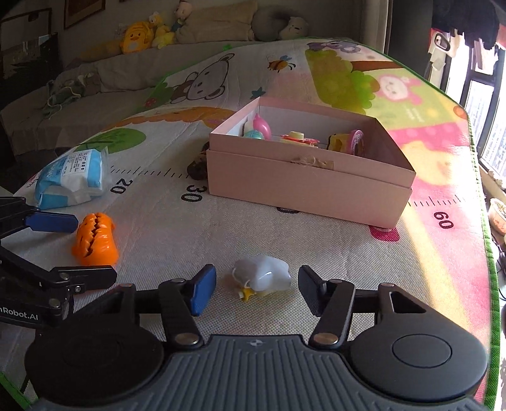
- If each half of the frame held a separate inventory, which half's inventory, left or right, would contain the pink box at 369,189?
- Right.
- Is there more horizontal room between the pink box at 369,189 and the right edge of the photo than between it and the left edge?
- No.
